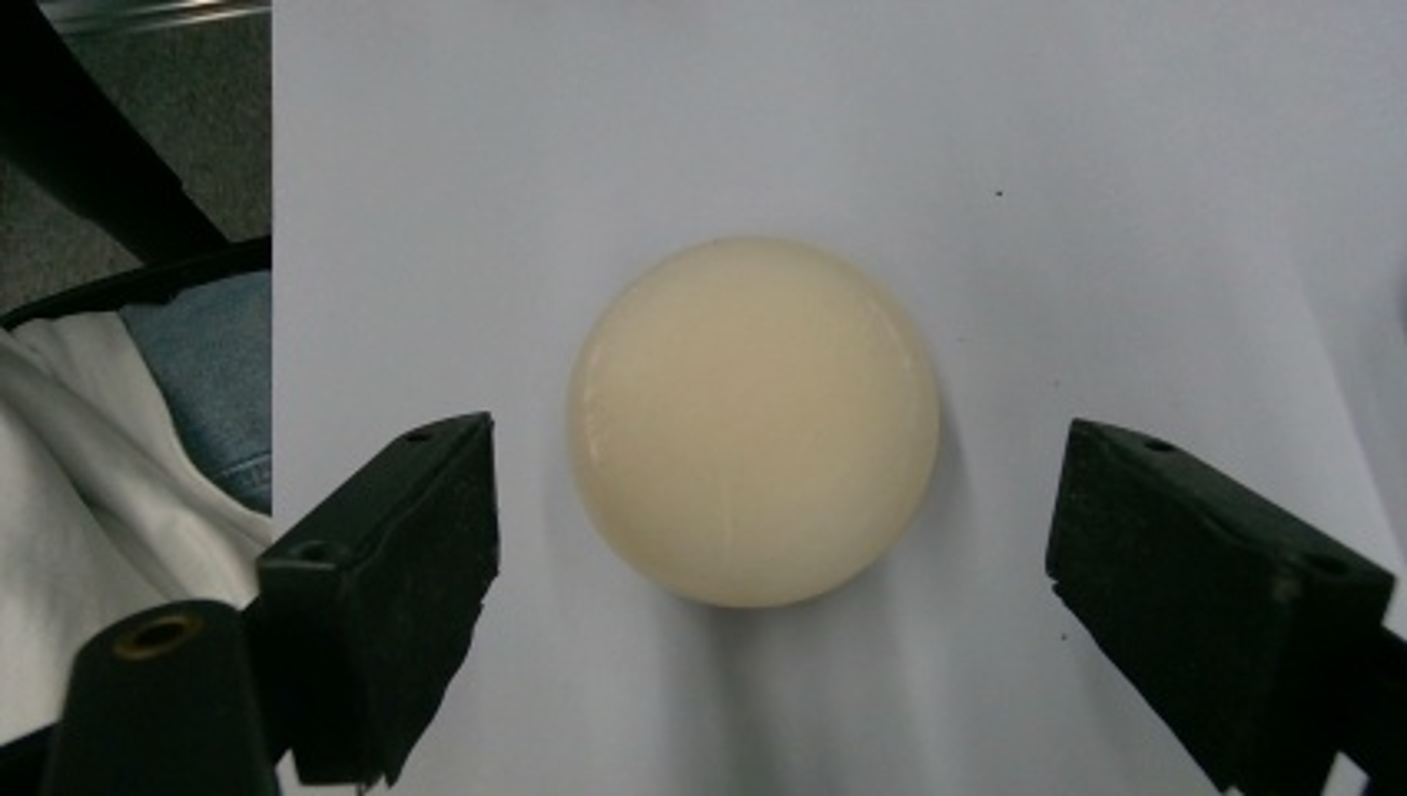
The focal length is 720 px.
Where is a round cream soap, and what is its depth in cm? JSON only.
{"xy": [754, 419], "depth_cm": 11.8}
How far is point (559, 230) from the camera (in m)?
0.170
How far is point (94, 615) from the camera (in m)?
0.216
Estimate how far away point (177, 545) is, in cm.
24.3
